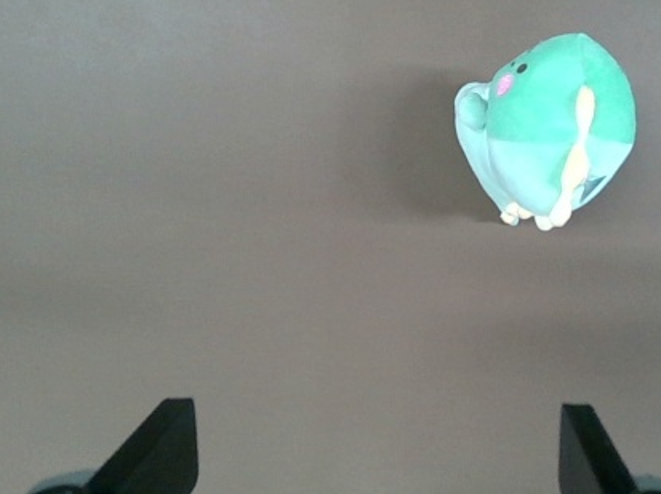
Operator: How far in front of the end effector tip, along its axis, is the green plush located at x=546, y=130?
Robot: 25.2 centimeters.
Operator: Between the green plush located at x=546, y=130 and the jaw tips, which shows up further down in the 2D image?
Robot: The jaw tips.
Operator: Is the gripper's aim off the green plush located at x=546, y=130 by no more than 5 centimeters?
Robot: No.
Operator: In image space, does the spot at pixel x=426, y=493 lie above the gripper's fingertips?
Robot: No.
